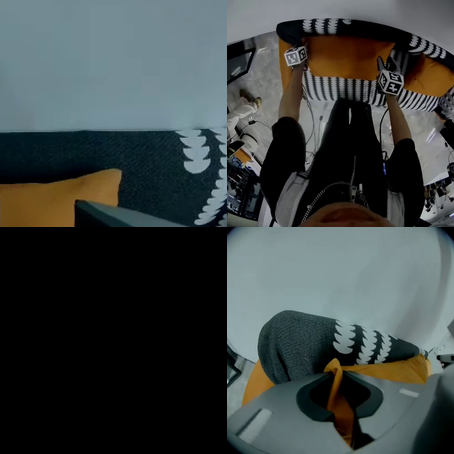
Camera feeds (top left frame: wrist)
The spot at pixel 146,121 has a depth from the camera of 28.9 centimeters.
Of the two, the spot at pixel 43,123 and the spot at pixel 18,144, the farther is the spot at pixel 43,123.
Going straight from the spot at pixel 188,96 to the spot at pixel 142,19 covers 13.5 centimeters.
